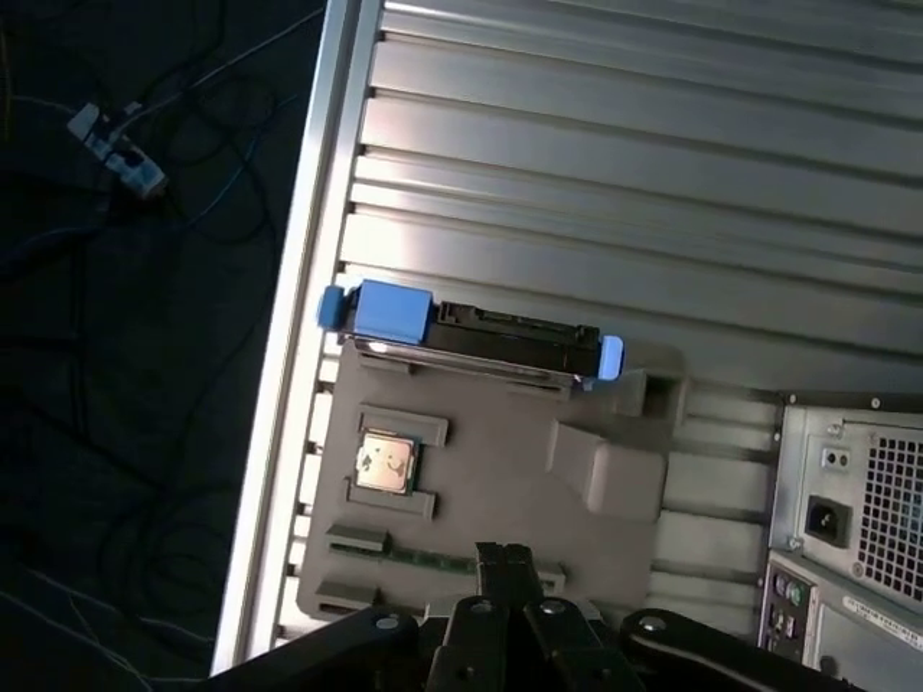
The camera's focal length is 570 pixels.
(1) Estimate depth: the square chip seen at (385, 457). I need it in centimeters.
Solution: 34.7 centimeters
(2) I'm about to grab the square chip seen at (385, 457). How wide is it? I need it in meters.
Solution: 0.035 meters
